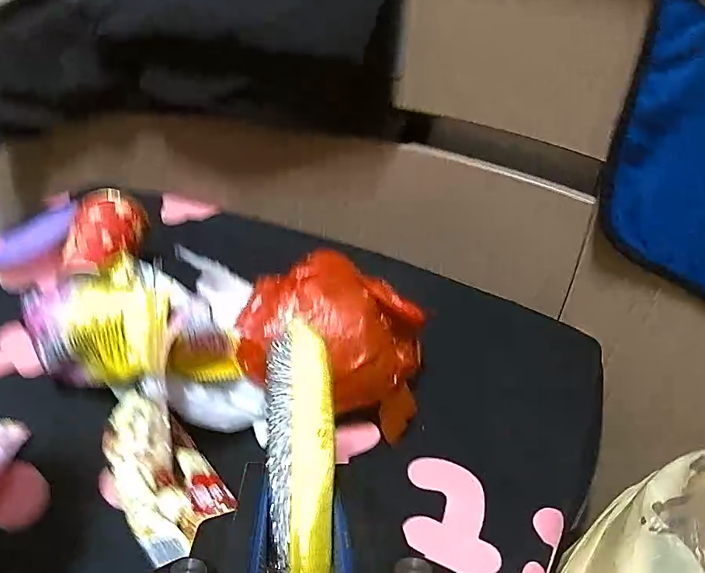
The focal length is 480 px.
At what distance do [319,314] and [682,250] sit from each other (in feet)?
0.822

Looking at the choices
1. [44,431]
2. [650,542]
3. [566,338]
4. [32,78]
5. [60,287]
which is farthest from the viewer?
[32,78]

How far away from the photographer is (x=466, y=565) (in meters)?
0.181

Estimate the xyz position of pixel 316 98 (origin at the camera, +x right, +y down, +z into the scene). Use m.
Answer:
(-0.024, -0.142, 0.340)

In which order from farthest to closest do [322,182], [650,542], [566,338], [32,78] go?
[32,78] > [322,182] > [566,338] > [650,542]

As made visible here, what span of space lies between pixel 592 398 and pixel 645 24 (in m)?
0.245

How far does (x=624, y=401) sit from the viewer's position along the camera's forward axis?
1.122 ft

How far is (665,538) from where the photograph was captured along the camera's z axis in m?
0.163

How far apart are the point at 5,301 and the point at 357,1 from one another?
36.6 cm

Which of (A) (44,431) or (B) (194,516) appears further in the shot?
(A) (44,431)

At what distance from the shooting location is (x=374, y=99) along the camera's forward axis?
1.087 ft

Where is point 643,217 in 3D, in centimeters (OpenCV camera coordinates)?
(19.5, -5.3, 27.7)

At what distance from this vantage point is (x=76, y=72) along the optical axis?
432mm

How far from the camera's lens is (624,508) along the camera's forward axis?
21.1 cm

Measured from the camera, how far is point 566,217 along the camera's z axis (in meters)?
0.315

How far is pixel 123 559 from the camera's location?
172 millimetres

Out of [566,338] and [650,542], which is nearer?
[650,542]

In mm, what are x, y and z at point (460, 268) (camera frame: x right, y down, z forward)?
(86, -16, 374)

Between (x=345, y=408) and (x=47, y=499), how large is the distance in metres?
0.164

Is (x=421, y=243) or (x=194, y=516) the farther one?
(x=421, y=243)

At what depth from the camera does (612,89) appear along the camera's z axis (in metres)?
0.260

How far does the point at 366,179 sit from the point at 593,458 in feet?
0.865

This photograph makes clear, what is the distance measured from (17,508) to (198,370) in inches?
5.00
